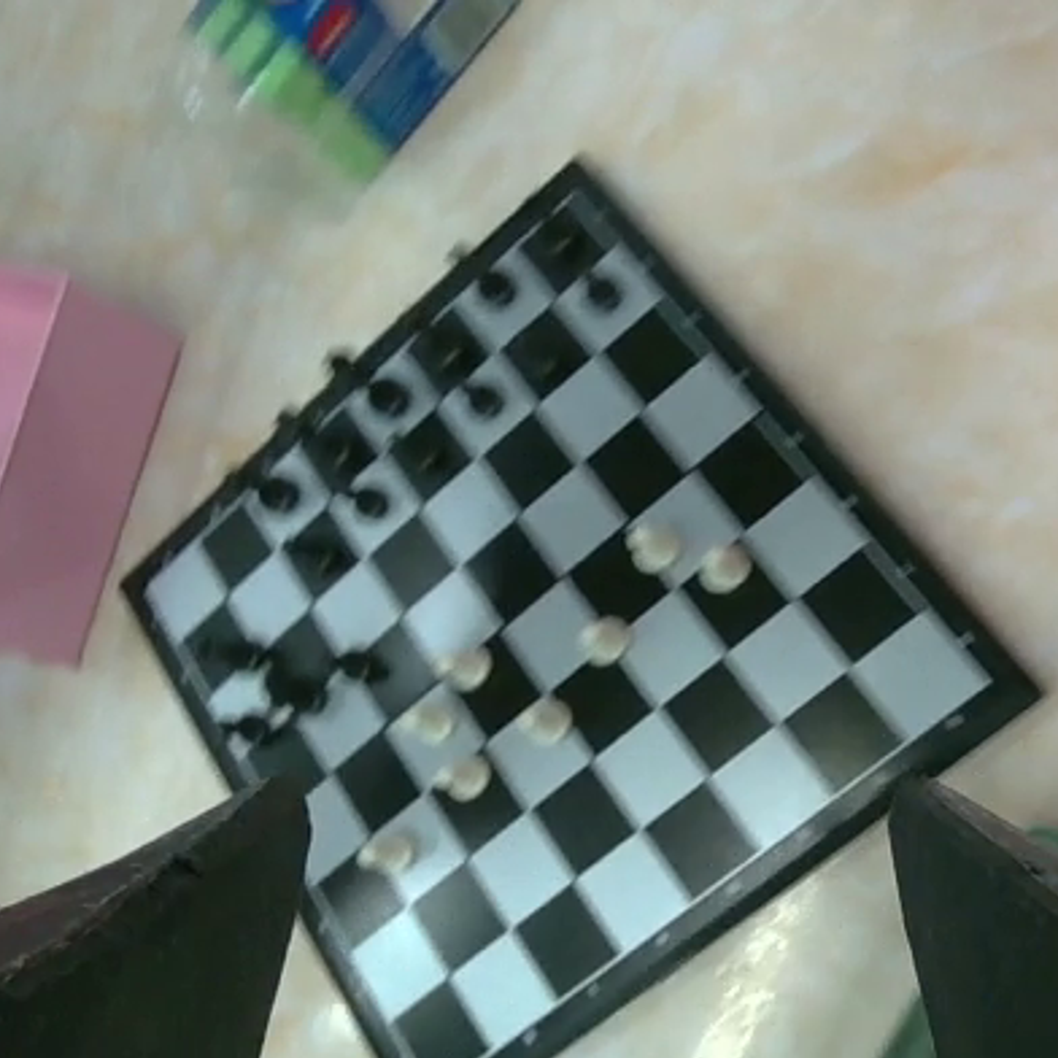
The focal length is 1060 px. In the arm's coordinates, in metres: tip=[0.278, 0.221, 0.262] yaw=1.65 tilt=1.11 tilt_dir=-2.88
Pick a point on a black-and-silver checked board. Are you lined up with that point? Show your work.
Black-and-silver checked board: pixel (762, 716)
Spot straight below the gripper: (829, 844)
Gap right in the picture ≈ -0.023 m
Gap up in the picture ≈ 0.045 m
Picture right, in the arm's axes = (cos(yaw), sin(yaw)) = (cos(1.65), sin(1.65)) = (-0.079, 0.997)
Picture up, in the arm's axes = (-sin(yaw), cos(yaw)) = (-0.997, -0.079)
Move = gap right * picture right + gap up * picture up = -0.023 * (-0.079, 0.997) + 0.045 * (-0.997, -0.079) = (-0.043, -0.026) m
New position = tip + move = (0.278, 0.221) + (-0.043, -0.026) = (0.235, 0.195) m
Length of the move = sqrt((-0.043)^2 + (-0.026)^2) = 0.050 m
Lined up (within 0.02 m)? 0.050 >= 0.02, so no
